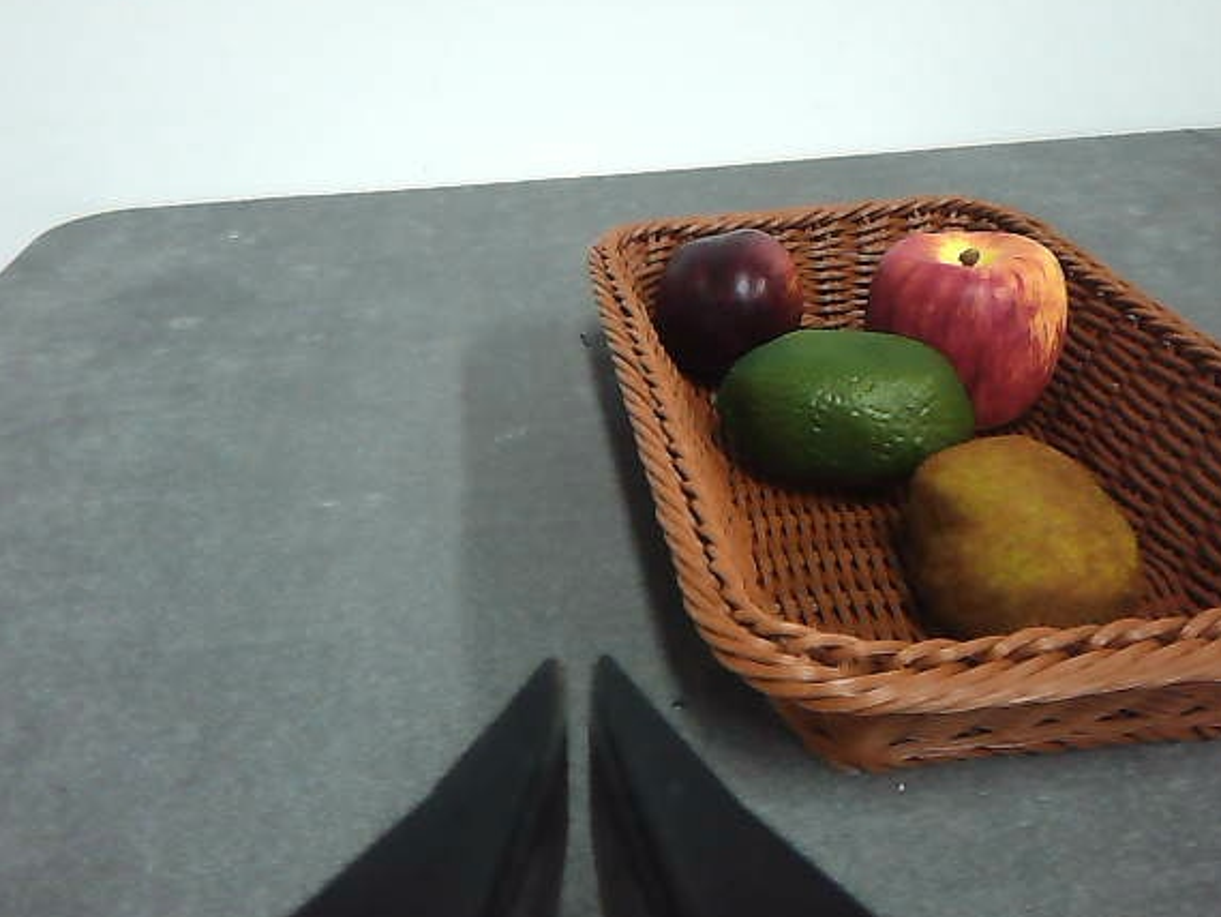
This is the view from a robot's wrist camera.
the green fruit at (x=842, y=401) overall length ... 85mm
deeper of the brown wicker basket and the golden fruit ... the golden fruit
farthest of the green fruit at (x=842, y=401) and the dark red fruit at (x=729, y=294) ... the dark red fruit
